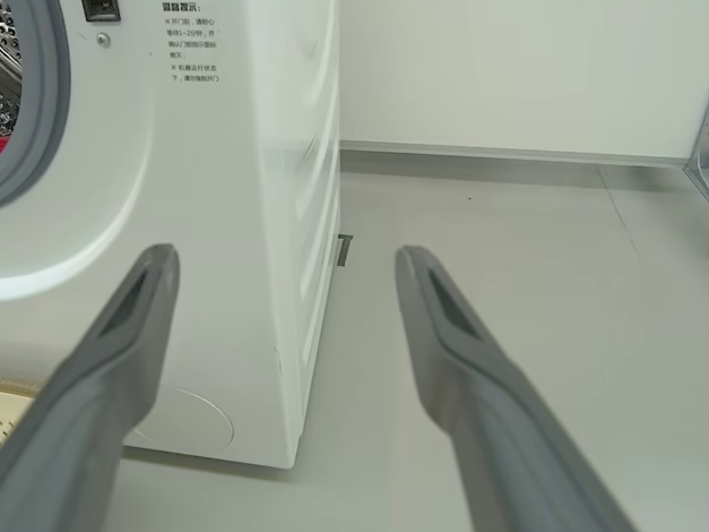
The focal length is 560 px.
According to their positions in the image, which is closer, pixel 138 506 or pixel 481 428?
pixel 481 428

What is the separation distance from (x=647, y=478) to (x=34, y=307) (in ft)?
2.048

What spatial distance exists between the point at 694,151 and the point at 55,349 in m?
1.006

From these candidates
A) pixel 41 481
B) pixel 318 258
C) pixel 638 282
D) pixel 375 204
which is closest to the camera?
pixel 41 481

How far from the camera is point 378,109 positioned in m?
0.983

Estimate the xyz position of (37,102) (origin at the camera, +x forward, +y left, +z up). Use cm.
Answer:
(34.3, 21.5, 11.2)

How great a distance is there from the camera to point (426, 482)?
0.596 metres

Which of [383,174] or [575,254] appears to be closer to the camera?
[575,254]

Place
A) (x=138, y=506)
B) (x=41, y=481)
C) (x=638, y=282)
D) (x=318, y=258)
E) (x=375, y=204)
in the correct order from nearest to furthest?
(x=41, y=481) → (x=138, y=506) → (x=318, y=258) → (x=638, y=282) → (x=375, y=204)

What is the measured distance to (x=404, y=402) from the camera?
26.68 inches

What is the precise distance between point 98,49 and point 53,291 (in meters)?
0.208

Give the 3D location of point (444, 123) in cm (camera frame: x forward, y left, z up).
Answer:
(99.0, -15.0, 24.9)

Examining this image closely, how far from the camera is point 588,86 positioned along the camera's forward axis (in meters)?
0.935

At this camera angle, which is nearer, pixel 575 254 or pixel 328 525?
pixel 328 525

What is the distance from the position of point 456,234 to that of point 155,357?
89.2 centimetres

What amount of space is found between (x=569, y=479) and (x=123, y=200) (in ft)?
1.229

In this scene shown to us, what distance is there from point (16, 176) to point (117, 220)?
0.085 metres

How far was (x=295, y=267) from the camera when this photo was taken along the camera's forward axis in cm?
50.2

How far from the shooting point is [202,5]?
0.959ft

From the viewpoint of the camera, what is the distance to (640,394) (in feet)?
2.312

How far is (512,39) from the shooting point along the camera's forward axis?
0.897 m

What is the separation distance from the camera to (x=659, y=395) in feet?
2.309

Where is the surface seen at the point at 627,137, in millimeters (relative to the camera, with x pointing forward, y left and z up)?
(983, -441, 214)
